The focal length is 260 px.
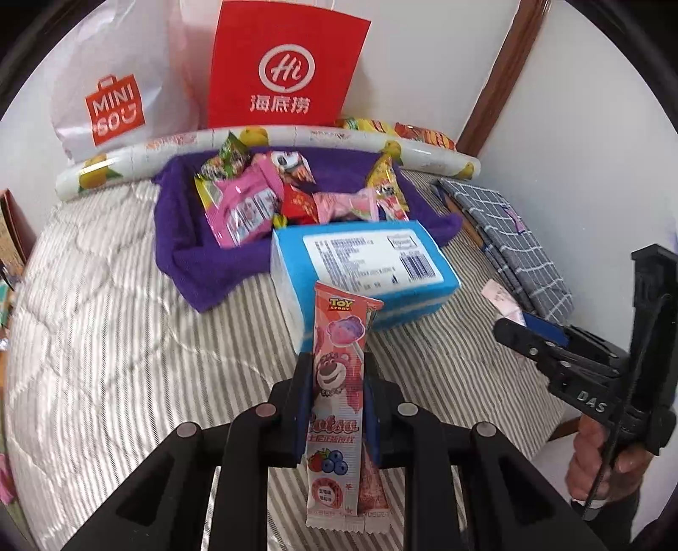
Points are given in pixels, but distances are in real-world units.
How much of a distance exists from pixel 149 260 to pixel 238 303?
114 mm

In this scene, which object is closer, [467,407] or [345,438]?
[345,438]

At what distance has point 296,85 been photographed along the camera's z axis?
302 mm

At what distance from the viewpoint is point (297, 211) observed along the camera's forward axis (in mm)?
248

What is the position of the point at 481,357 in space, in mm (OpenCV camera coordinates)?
(164, 70, 252)

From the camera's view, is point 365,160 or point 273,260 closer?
point 273,260

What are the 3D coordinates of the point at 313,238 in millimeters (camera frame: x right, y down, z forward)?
(-17, -44, 202)

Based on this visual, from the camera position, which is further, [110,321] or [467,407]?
[467,407]

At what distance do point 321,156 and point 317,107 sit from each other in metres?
0.093

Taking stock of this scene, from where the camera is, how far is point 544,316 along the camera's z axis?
289mm

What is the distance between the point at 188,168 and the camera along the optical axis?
0.900 feet

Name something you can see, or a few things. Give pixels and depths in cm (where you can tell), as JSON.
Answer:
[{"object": "Toy Story lollipop packet", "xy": [337, 382], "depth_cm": 10.0}, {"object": "purple towel", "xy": [204, 263], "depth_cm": 19.3}, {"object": "red paper bag", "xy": [288, 64]}, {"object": "white plastic bag", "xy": [115, 85]}]

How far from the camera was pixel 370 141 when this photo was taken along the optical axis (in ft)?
1.274

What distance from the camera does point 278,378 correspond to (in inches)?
7.54

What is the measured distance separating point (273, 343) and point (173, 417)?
103 millimetres

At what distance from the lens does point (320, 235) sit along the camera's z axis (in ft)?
0.679

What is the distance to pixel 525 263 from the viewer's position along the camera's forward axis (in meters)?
0.362

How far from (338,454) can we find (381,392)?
0.029m
